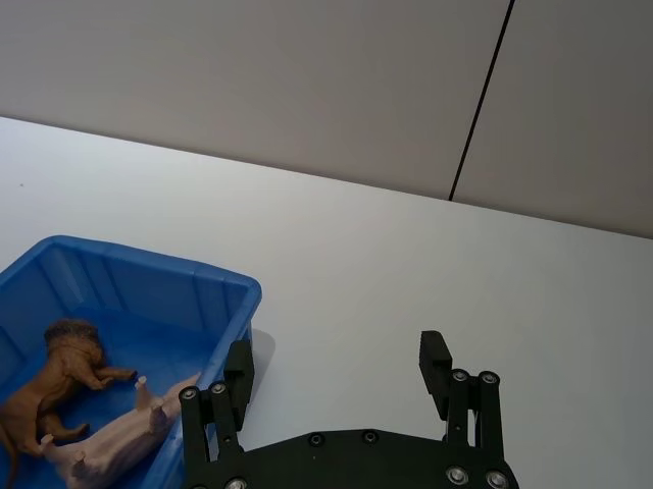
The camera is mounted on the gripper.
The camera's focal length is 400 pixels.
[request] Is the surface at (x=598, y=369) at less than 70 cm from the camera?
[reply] yes
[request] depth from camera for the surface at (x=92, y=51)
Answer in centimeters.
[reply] The camera is 50.3 cm from the surface at (x=92, y=51).
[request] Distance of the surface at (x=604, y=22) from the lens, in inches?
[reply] Maybe 13.6 in.
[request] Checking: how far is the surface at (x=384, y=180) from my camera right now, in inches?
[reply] It's about 20.0 in away.
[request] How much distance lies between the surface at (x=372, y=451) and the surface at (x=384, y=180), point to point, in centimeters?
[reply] About 42.6 cm, straight-line.
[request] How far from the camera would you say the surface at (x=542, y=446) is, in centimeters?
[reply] Somewhere near 28.5 cm.
